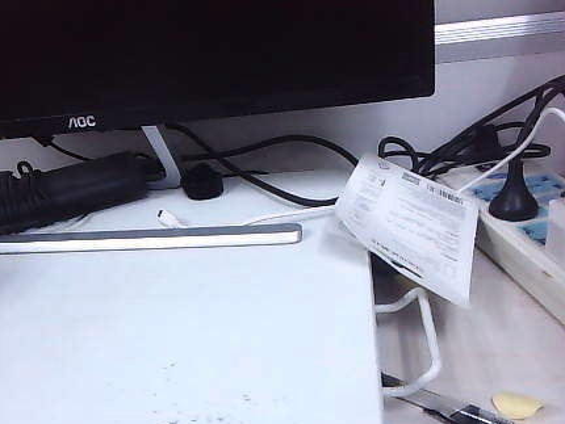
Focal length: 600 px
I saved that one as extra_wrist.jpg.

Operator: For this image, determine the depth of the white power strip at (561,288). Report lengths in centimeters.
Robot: Approx. 40.3 cm.
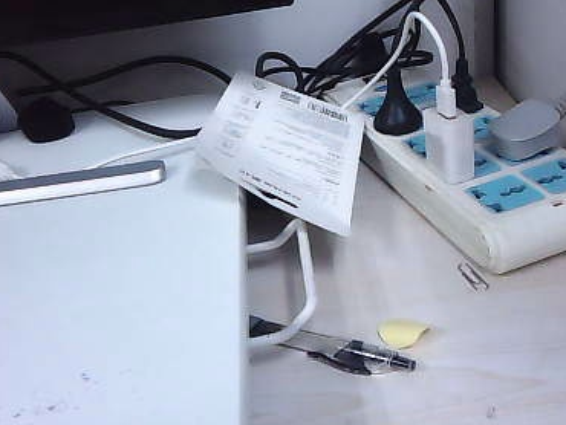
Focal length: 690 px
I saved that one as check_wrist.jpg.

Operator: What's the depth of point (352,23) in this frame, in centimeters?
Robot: Approx. 62.2 cm.
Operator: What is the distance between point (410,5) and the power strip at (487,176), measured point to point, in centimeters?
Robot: Approx. 23.4 cm.
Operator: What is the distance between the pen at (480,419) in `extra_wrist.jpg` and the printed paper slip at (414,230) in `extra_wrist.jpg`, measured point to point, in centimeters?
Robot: Approx. 14.3 cm.
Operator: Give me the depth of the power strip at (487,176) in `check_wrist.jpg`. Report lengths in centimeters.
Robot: Approx. 42.8 cm.
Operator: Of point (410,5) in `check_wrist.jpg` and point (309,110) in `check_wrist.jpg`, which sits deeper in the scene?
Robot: Point (410,5) in `check_wrist.jpg`.
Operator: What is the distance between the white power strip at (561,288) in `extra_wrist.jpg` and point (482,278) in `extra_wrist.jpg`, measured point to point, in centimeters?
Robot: Approx. 7.7 cm.
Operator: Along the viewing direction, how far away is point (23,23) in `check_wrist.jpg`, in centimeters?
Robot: Approx. 44.5 cm.
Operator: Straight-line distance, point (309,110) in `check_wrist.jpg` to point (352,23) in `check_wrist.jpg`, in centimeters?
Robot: Approx. 16.4 cm.
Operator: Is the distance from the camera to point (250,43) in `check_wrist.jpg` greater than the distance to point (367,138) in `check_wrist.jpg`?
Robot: Yep.
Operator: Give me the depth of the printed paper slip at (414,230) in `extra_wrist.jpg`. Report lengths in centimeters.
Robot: Approx. 43.6 cm.
